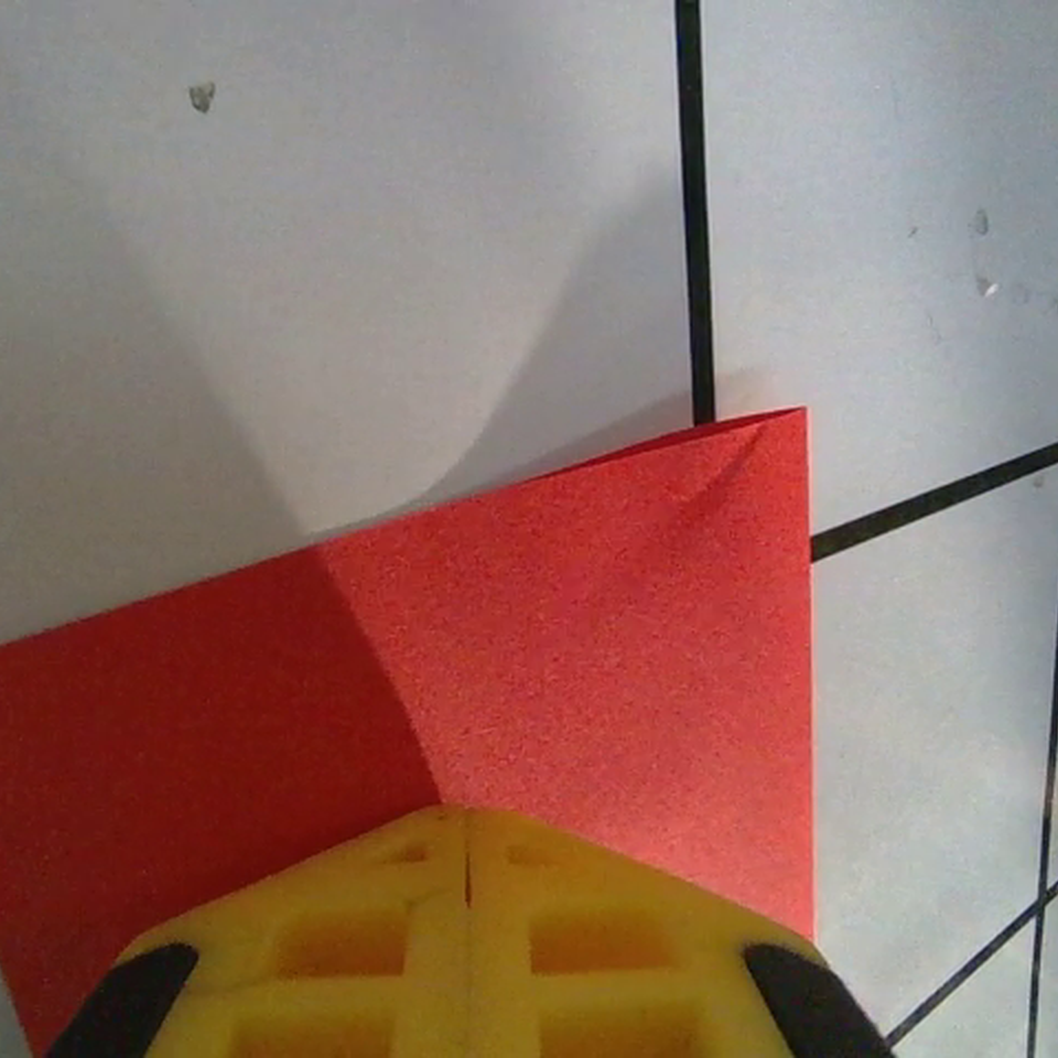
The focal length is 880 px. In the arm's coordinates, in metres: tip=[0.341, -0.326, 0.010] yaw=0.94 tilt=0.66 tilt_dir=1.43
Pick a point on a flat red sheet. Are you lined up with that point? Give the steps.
Flat red sheet: pixel (580, 640)
Spot straight below the gripper: (452, 848)
Gap right in the image ≈ 0.013 m
Gap up in the image ≈ 0.022 m
Image right, in the arm's axes = (cos(yaw), sin(yaw)) = (cos(0.94), sin(0.94)) = (0.590, 0.808)
Image up, in the arm's axes = (-sin(yaw), cos(yaw)) = (-0.808, 0.590)
Move = gap right × image right + gap up × image up = 0.013 × (0.590, 0.808) + 0.022 × (-0.808, 0.590) = (-0.010, 0.023) m
Goal = tip + move = (0.341, -0.326) + (-0.010, 0.023) = (0.331, -0.303) m
Length of the move = √((-0.010)² + 0.023²) = 0.025 m
Lined up (within 0.02 m)? 0.025 ≥ 0.02, so no
